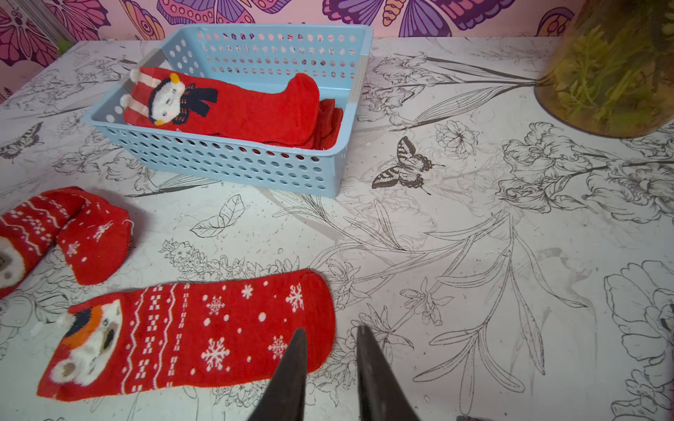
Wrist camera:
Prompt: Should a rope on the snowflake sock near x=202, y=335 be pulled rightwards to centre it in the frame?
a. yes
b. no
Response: a.

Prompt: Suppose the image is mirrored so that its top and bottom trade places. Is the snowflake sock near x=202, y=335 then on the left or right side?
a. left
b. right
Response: a.

